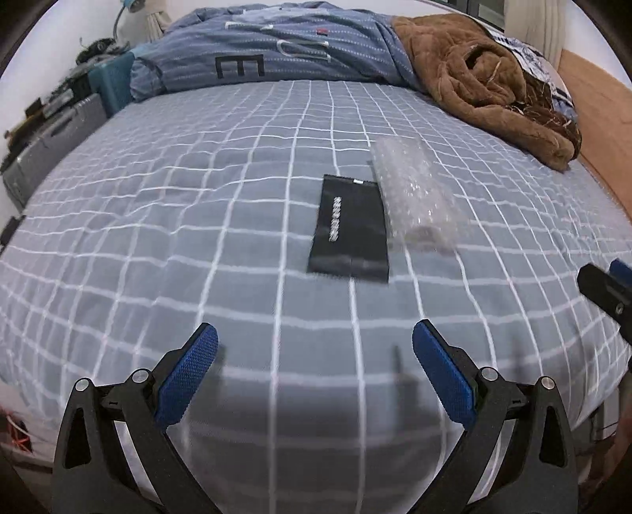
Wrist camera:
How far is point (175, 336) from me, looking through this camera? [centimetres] The camera is 13.0 cm from point (175, 336).
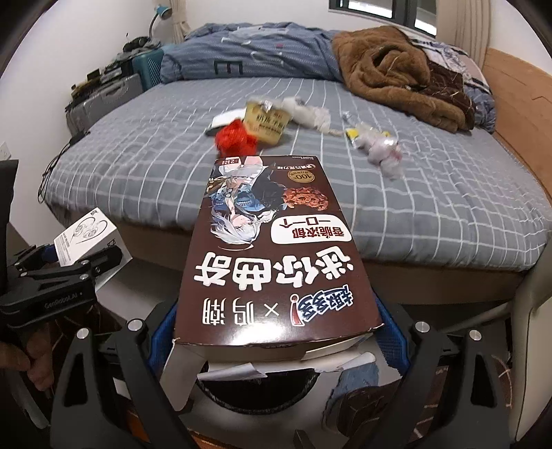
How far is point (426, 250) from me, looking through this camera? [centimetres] The camera is 25.7 cm from point (426, 250).
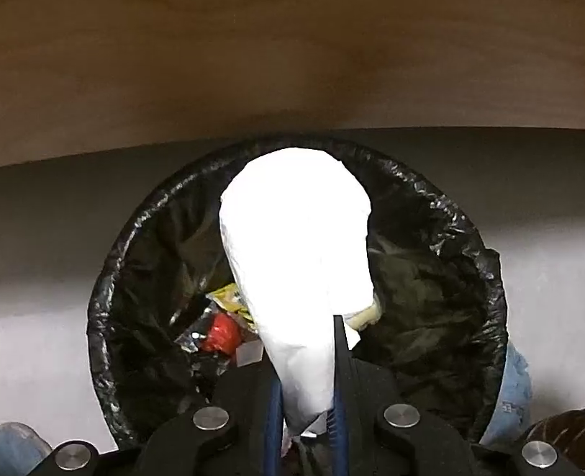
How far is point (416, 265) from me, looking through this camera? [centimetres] The camera is 34.7 cm from point (416, 265).
